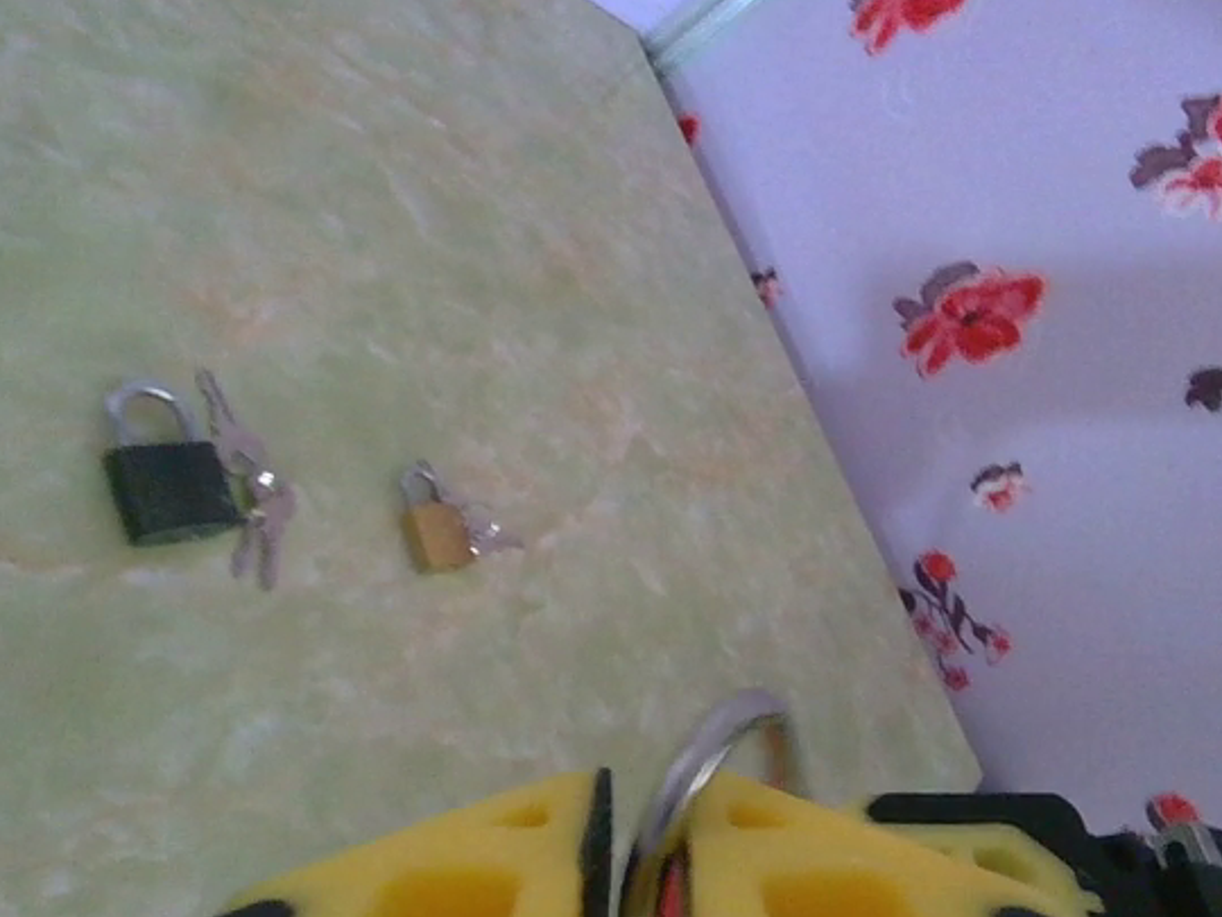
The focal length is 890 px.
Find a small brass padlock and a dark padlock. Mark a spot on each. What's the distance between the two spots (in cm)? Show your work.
Small brass padlock: pixel (435, 528), depth ≈ 33.7 cm
Dark padlock: pixel (168, 487), depth ≈ 25.6 cm
Offset across the image ≈ 6.2 cm
Depth offset = 33.7 − 25.6 = 8.1 cm
Straight-line distance = √(offset across the image² + depth offset²) = √(6.2² + 8.1²) = 10.2 cm
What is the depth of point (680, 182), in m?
0.732
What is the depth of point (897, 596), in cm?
70.1
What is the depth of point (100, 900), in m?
0.211
